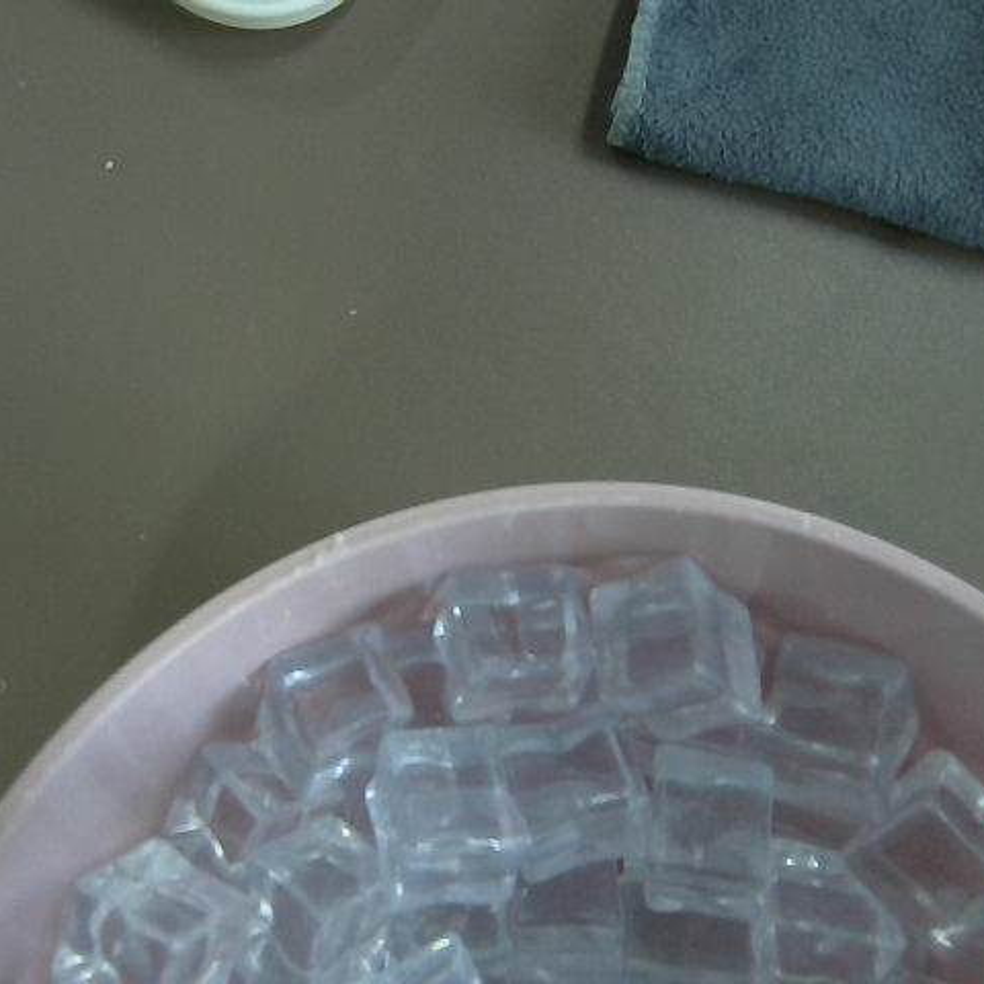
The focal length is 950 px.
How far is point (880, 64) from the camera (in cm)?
24.8
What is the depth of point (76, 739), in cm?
12.9
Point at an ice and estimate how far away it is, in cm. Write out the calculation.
Position in the image: (679, 661)
Endpoints: (651, 572), (696, 730)
Span in the image = √((696 - 651)² + (730 - 572)²) = 164 px
Real span ≈ 2.9 cm
Depth = focal length · real span / span in the image = 950 · 2.9 / 164 = 16.8 cm
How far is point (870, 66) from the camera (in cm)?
24.8
